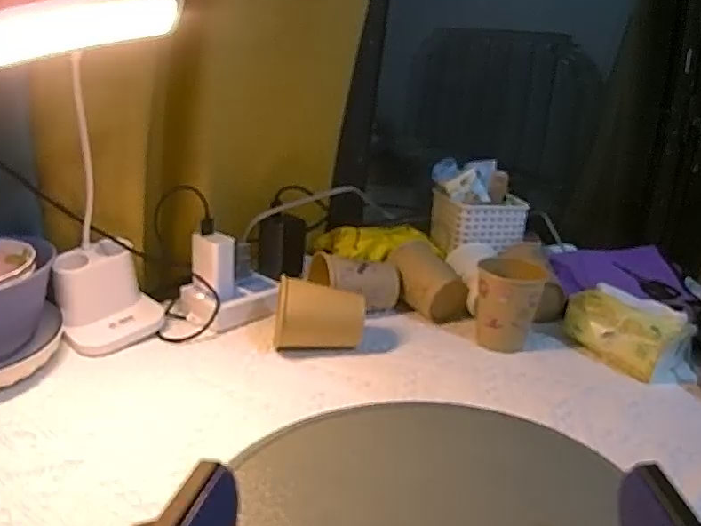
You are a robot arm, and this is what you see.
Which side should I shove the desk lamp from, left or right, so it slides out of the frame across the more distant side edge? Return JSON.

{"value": "left"}

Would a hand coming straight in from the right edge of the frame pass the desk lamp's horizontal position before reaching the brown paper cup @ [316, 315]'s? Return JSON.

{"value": "no"}

